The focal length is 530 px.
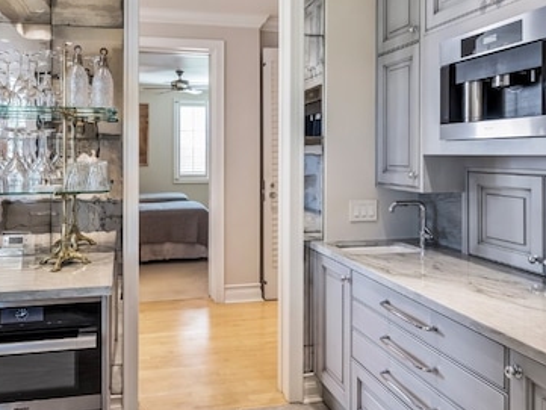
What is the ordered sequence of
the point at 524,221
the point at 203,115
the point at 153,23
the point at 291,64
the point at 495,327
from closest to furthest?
the point at 495,327, the point at 524,221, the point at 291,64, the point at 153,23, the point at 203,115

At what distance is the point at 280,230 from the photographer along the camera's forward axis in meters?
3.03

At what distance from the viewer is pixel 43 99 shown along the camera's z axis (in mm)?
2366

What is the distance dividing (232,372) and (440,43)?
88.4 inches

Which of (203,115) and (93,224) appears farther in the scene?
(203,115)

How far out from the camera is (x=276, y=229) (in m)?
5.06

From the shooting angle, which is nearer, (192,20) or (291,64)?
(291,64)

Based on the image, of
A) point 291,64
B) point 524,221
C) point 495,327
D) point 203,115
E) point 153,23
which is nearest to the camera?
point 495,327

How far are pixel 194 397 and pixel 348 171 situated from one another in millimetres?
1540

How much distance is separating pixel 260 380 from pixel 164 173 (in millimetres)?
6993

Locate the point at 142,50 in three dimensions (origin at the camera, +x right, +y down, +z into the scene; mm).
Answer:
(-1129, -1330, 4511)

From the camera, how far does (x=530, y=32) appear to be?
1.91 m

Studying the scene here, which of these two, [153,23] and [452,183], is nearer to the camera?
[452,183]

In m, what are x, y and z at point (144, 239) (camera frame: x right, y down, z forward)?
(-1.61, 0.44, 6.52)

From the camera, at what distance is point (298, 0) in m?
2.88

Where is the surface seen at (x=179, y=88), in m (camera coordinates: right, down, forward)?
(-1.47, -1.80, 8.15)

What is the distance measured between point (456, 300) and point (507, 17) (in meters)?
1.05

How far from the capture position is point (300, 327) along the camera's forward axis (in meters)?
2.97

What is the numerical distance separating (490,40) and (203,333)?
2914 millimetres

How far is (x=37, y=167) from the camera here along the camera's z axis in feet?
7.48

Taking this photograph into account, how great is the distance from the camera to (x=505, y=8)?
2.04 m

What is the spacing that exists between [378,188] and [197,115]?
7430 mm

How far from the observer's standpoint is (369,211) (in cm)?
302
